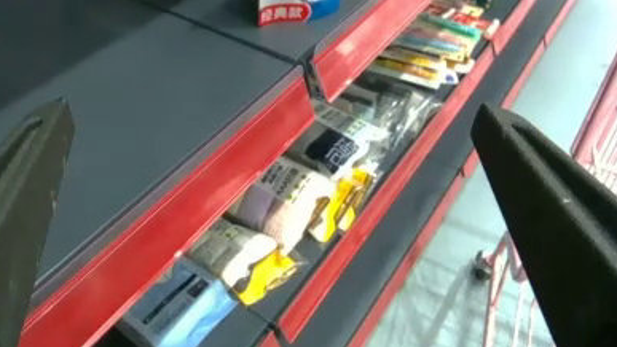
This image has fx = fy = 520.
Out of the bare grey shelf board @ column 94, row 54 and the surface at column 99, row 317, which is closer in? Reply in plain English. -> Measured from the camera, the closer of the bare grey shelf board @ column 94, row 54 and the surface at column 99, row 317 is the surface at column 99, row 317.
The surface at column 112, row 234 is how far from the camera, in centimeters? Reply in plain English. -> Looking through the camera, the surface at column 112, row 234 is about 29.0 centimeters away.
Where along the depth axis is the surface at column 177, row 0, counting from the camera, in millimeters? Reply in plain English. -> The range from the camera to the surface at column 177, row 0 is 480 millimeters.
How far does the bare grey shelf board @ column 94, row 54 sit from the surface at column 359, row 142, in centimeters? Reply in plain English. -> The estimated distance from the bare grey shelf board @ column 94, row 54 to the surface at column 359, row 142 is 50.2 centimeters.
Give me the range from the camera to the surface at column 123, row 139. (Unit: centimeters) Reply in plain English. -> Looking through the camera, the surface at column 123, row 139 is about 34.1 centimeters away.
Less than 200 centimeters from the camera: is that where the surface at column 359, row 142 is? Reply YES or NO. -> YES
